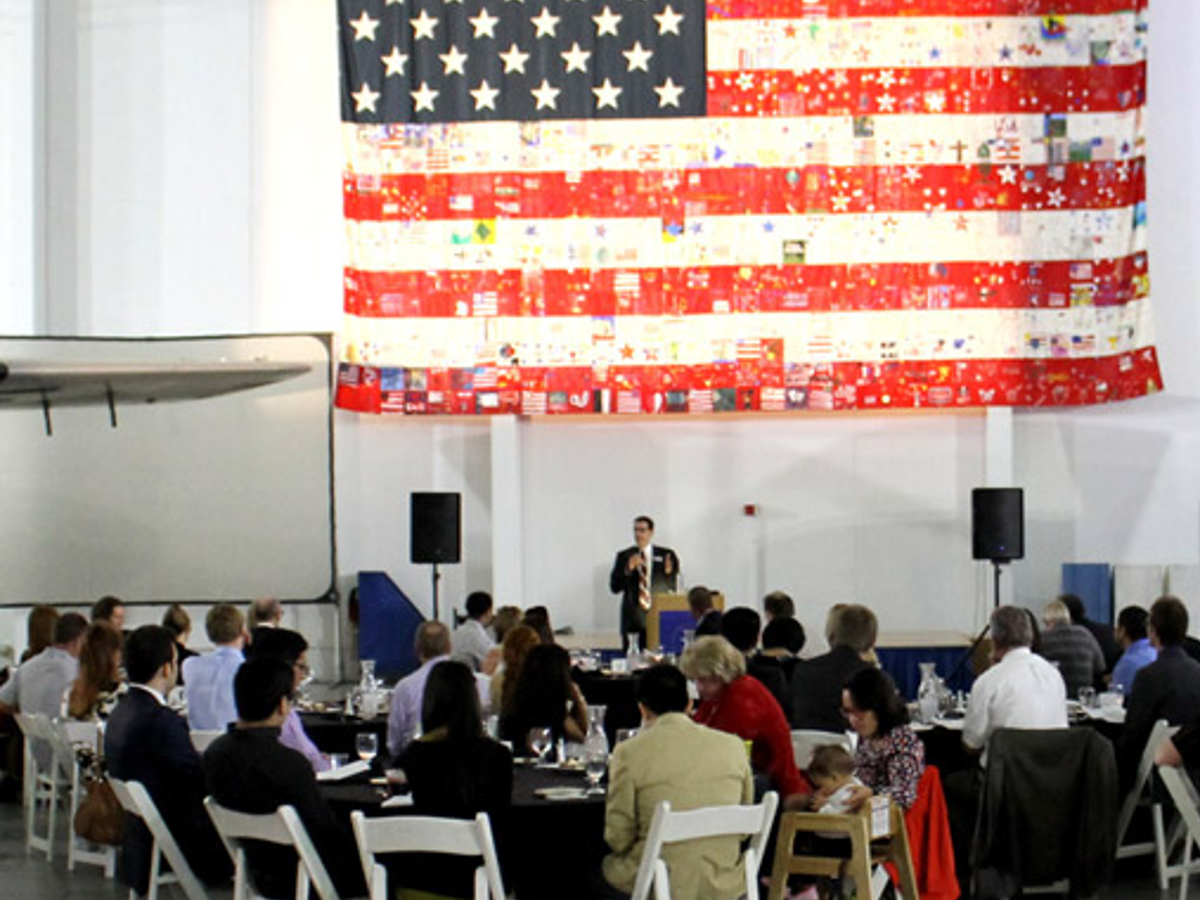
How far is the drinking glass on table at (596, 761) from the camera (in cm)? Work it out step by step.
Edge pixels: (600, 729), (600, 793)
True size ≈ 22.2 cm
Apparent size = 793 - 729 = 64 px
Focal length ≈ 1900 px
Depth = focal length * true size / apparent size = 1900 * 22.2 / 64 = 659.1 cm
